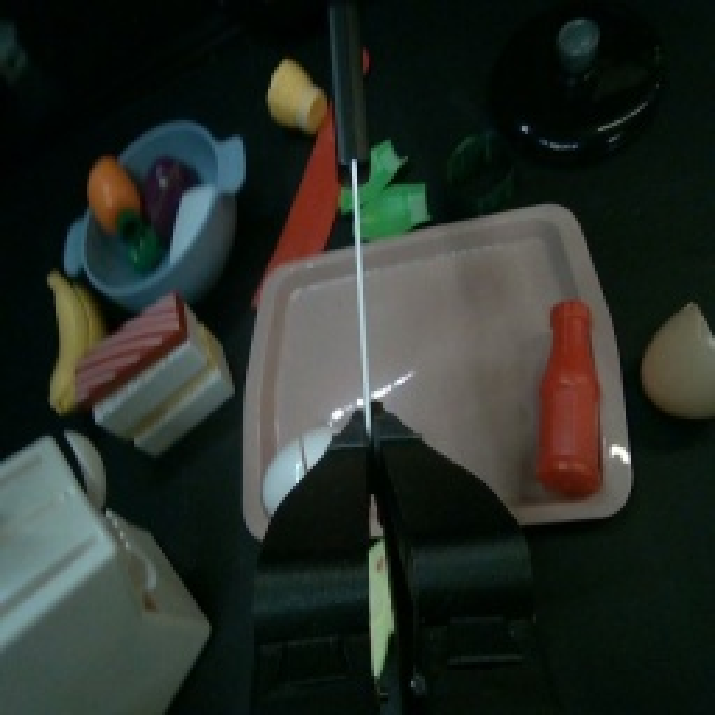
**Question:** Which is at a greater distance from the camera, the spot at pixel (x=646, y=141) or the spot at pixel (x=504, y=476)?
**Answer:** spot at pixel (x=646, y=141)

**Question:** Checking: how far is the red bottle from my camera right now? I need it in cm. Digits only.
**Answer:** 23.4

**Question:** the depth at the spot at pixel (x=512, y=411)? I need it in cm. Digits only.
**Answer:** 27.0

